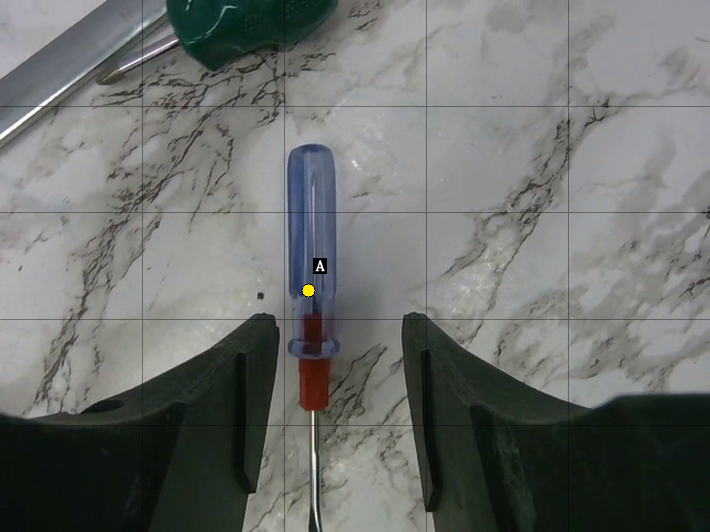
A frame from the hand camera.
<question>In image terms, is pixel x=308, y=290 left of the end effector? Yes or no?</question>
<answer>Yes</answer>
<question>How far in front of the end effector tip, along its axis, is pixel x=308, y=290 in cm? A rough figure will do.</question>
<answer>Approximately 2 centimeters.</answer>
